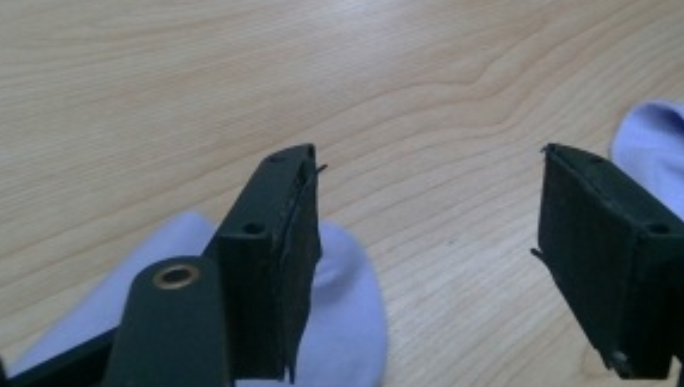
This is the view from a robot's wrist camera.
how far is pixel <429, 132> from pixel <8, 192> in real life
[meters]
That's roughly 0.158 meters.
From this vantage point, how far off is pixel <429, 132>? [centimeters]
Looks like 21.2 centimeters.
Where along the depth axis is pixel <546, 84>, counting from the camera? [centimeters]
Estimated at 22.9 centimeters.
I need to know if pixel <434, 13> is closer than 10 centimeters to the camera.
Nope
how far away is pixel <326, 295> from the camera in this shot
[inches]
Its depth is about 6.6 inches.
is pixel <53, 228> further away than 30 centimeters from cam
Nope
